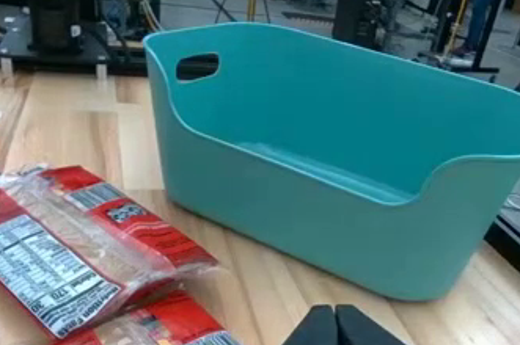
Vertical direction in the photo, the teal basket at pixel (347, 152) to the red popcorn bag at pixel (76, 248): down.
Carrying the red popcorn bag at pixel (76, 248) to the teal basket at pixel (347, 152) means a horizontal move to the right in the frame.
versus the teal basket at pixel (347, 152), the red popcorn bag at pixel (76, 248) in camera depth: closer
